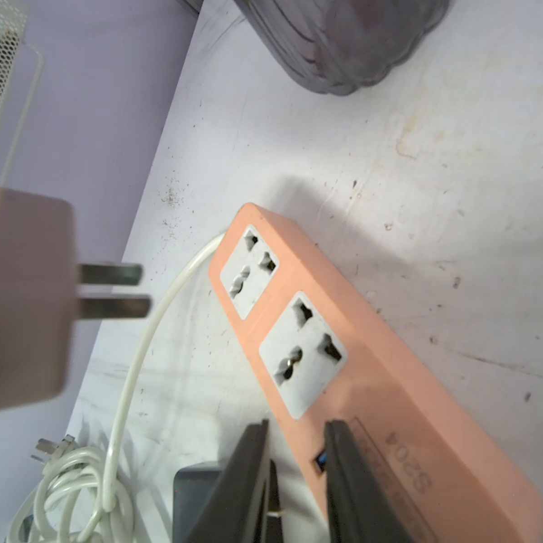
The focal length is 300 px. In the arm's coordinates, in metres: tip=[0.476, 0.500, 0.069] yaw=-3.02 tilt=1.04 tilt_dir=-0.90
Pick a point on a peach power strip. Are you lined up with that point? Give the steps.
Peach power strip: at (335, 366)
Where the gripper would land if lowered vertically: (320, 435)
Error right in the image ~ 0.009 m
Error up in the image ~ 0.021 m
Image right, in the arm's axes = (cos(yaw), sin(yaw)) = (cos(-3.02), sin(-3.02)) = (-0.993, -0.121)
Image up, in the arm's axes = (-sin(yaw), cos(yaw)) = (0.121, -0.993)
Move = error right * image right + error up * image up = 0.009 * (-0.993, -0.121) + 0.021 * (0.121, -0.993) = (-0.006, -0.022) m
Goal = tip + move = (0.476, 0.500) + (-0.006, -0.022) = (0.470, 0.478) m
Distance to move = sqrt((-0.006)**2 + (-0.022)**2) = 0.023 m
Lined up (within 0.02 m)? 0.023 >= 0.02, so no
